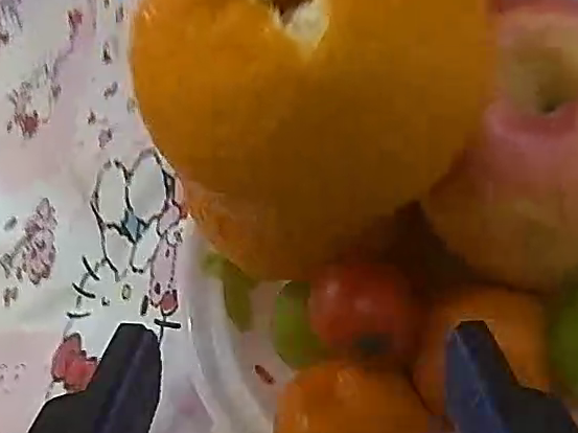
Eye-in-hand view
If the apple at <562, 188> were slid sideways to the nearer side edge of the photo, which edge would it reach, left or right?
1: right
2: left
1: right

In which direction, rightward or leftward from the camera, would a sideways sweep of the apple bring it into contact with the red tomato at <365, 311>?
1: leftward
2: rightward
1: leftward

